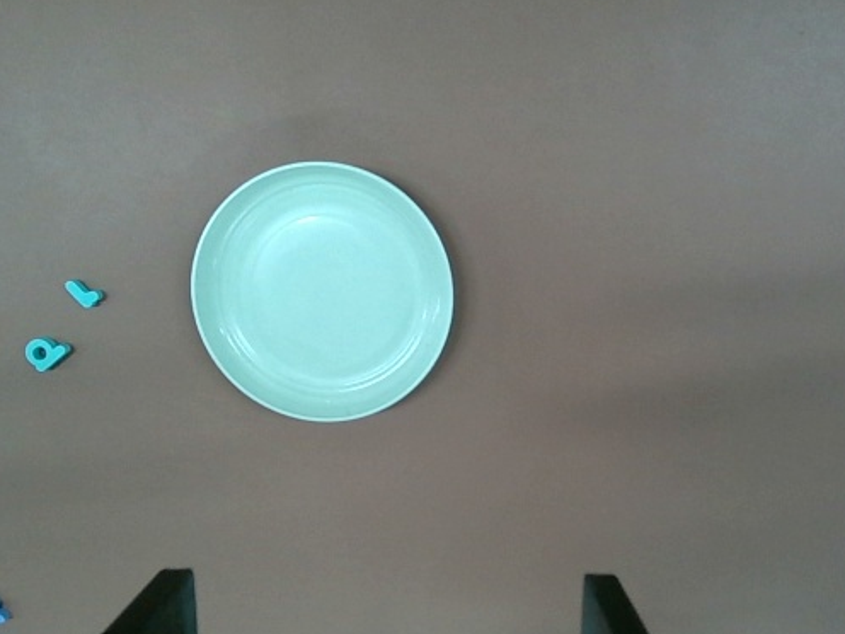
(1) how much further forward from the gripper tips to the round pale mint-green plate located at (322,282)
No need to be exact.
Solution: About 0.37 meters.
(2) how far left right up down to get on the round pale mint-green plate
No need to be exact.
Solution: 0.08 meters left, then 0.07 meters up.
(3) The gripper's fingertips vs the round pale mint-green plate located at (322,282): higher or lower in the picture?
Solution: Lower.
